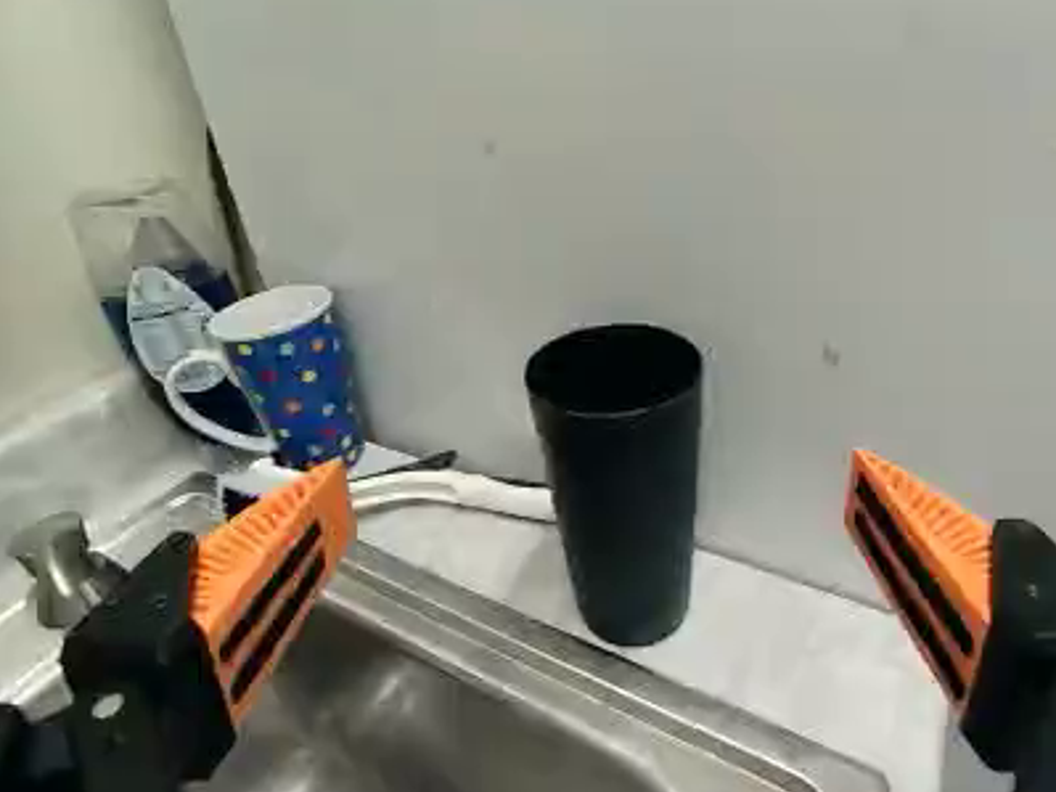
Need the closer of the cup and the flat grey panel to the camera.
The flat grey panel
Confirm or deny: the cup is wider than 10 cm. Answer yes or no.
No
Along its longest axis, how long is the cup (centimetres)?
18.7 cm
Compute the depth of the pale counter in camera coordinates. Give it in centimetres.
34.8 cm
